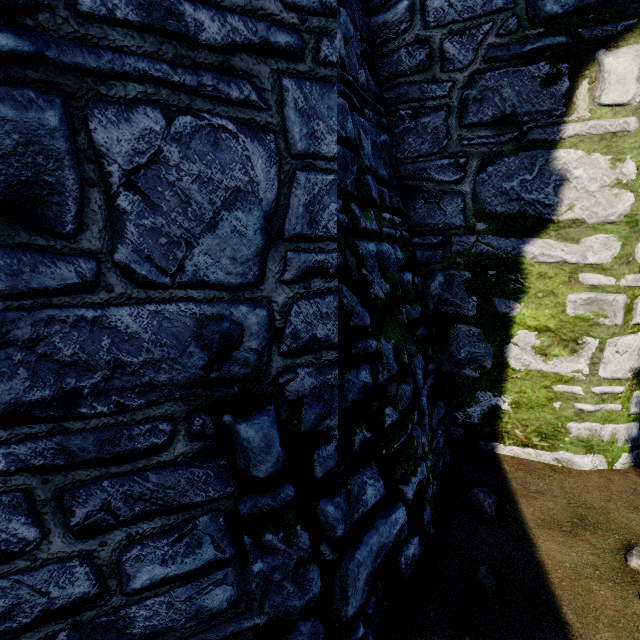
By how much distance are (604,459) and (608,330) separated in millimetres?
1595

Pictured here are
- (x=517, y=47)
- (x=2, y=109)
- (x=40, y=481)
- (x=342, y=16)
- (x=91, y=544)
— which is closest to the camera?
(x=2, y=109)

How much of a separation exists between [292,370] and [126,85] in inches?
59.3

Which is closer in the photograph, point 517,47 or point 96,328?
point 96,328

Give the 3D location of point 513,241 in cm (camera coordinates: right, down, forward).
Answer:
(216, -88, 357)

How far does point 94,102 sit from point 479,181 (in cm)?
360

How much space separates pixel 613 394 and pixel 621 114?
286cm

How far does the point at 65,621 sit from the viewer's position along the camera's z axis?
65.5 inches

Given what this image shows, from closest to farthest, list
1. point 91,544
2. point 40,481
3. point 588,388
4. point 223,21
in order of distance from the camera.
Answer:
point 223,21, point 40,481, point 91,544, point 588,388

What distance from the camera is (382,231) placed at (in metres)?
3.14

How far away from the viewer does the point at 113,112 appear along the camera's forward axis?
131 centimetres

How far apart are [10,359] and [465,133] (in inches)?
168

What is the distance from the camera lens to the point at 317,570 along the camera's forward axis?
186 centimetres

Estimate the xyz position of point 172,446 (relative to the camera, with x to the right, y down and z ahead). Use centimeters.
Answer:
(-78, 67, 169)

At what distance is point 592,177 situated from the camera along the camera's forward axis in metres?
3.20

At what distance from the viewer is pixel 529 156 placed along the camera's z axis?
3.35m

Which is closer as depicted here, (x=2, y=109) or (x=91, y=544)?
(x=2, y=109)

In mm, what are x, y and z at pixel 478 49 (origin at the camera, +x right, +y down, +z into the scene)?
(1649, -2815, 3330)

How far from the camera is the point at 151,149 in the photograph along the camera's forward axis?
4.55 feet

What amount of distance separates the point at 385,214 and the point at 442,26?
6.99 ft

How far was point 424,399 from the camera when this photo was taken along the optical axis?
319 cm

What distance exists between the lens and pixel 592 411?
3631mm

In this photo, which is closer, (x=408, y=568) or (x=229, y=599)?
(x=229, y=599)
